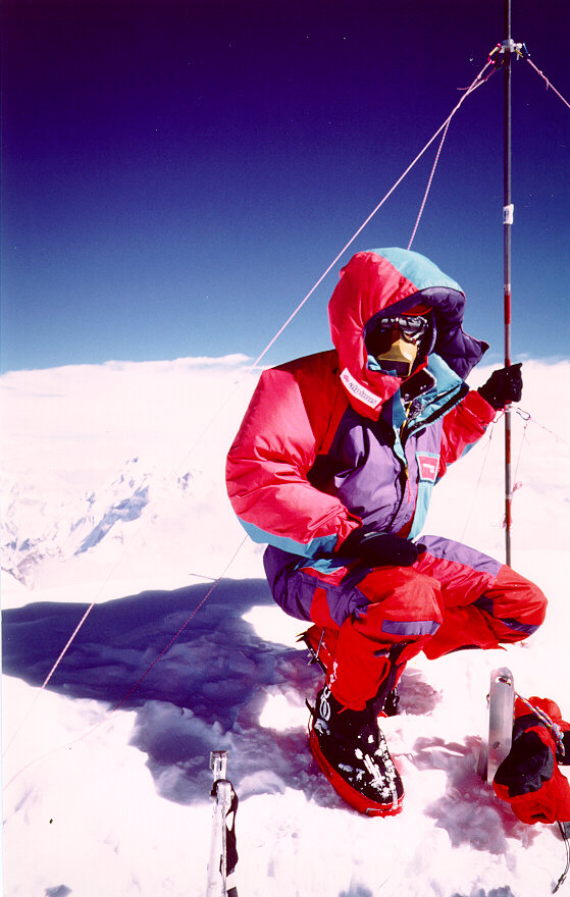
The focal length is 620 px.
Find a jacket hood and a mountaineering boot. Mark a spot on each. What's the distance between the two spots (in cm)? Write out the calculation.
Jacket hood: pixel (400, 297), depth ≈ 131.1 cm
Mountaineering boot: pixel (355, 756), depth ≈ 132.3 cm
Offset in the image plane ≈ 97.6 cm
Depth offset = 132.3 − 131.1 = 1.2 cm
Straight-line distance = √(offset in the image plane² + depth offset²) = √(97.6² + 1.2²) = 97.6 cm
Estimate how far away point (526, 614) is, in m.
1.428
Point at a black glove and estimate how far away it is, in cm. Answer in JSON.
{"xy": [380, 548], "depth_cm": 122.2}
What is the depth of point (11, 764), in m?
1.353
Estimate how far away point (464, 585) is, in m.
1.436
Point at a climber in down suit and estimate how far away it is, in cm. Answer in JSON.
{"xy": [374, 500], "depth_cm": 138.7}
